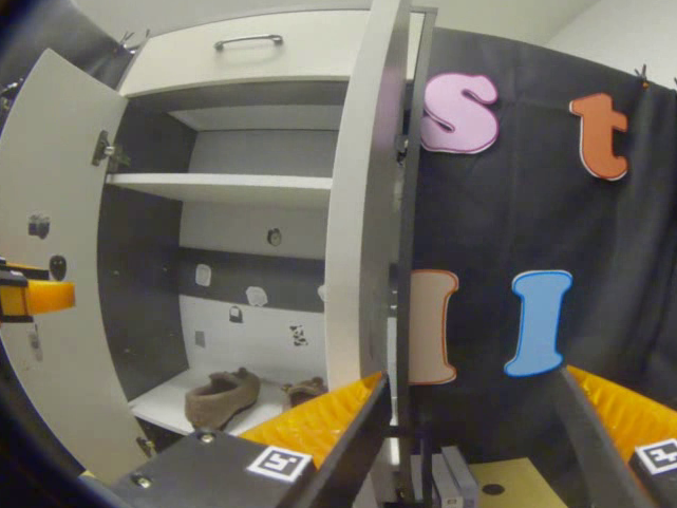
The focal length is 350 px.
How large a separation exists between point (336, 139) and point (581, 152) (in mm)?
561

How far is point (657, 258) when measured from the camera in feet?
1.844

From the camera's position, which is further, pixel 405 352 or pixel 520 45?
pixel 520 45

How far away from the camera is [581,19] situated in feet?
3.396

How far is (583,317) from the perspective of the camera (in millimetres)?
616

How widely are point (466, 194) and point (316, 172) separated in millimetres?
313

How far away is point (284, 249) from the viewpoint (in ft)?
2.323

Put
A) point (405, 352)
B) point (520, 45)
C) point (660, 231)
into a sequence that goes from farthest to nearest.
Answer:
point (520, 45)
point (660, 231)
point (405, 352)

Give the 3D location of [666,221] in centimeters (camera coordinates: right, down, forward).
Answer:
(80.0, -8.6, 54.4)

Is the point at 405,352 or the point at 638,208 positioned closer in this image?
the point at 405,352

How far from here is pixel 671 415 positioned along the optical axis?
0.195 ft

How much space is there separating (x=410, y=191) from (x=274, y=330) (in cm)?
49.5

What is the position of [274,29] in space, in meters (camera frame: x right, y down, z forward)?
(-0.134, -0.357, 0.397)

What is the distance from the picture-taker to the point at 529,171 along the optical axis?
620mm

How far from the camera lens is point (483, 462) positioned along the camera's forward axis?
0.680m

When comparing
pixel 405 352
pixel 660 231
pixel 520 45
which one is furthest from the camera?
pixel 520 45

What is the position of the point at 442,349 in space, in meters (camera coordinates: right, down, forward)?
(0.206, 0.231, 0.668)

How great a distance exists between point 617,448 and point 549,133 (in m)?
0.778

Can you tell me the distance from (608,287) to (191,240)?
982mm

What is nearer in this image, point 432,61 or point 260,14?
point 260,14

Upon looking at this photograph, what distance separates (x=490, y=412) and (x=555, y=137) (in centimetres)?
75.8

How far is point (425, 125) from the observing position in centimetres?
64.8

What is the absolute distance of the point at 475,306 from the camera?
25.63 inches
